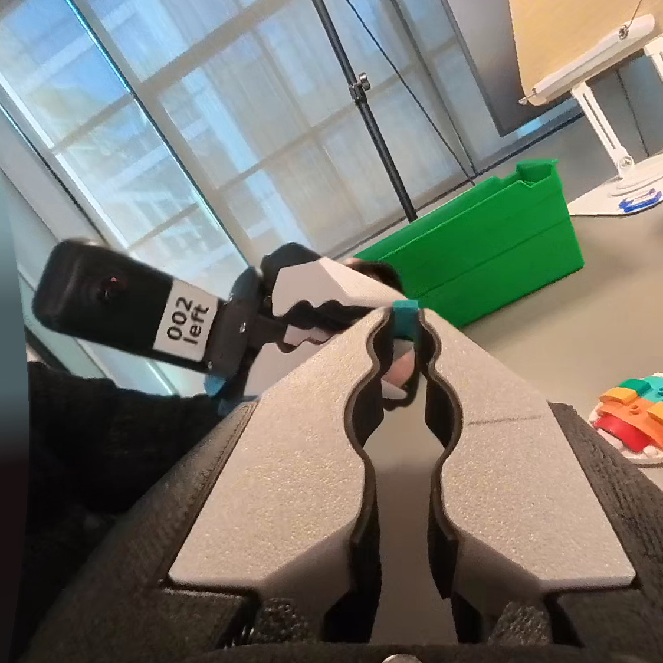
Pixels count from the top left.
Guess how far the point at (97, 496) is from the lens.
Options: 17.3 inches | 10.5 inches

17.3 inches

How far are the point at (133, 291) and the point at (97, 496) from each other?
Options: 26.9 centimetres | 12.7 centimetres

26.9 centimetres

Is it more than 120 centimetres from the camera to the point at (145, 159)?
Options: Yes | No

Yes

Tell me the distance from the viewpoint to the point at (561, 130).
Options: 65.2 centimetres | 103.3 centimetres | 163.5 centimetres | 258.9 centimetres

258.9 centimetres

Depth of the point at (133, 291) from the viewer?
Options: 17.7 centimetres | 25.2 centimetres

25.2 centimetres

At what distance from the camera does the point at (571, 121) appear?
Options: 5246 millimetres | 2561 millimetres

2561 millimetres

